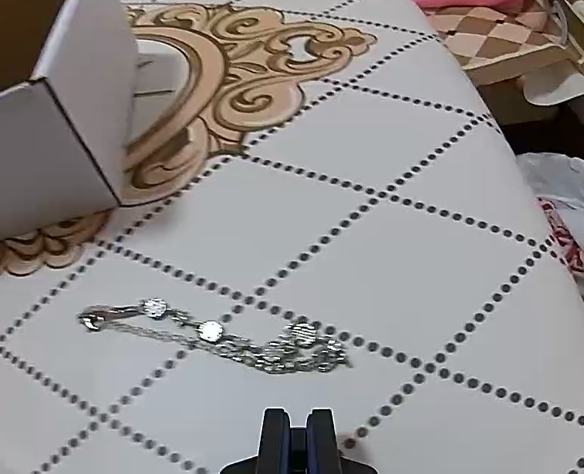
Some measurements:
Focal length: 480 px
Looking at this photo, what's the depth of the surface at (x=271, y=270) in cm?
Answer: 16.2 centimetres.
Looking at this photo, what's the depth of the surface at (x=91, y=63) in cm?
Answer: 16.9 centimetres.
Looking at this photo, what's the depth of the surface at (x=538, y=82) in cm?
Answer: 56.0 centimetres.
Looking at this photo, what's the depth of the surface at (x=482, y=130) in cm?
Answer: 18.9 centimetres.
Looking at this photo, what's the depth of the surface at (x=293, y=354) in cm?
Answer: 14.4 centimetres.
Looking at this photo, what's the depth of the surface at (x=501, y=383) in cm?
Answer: 13.1 centimetres.
